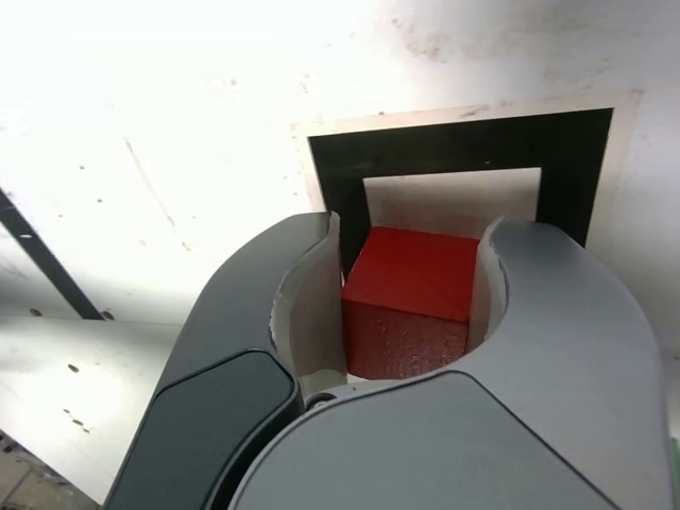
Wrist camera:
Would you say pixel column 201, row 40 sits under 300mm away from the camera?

yep

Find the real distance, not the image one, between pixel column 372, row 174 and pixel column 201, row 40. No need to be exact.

about 74mm

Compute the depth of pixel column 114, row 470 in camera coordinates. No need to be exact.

about 485mm

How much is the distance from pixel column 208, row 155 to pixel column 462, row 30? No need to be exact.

about 103mm

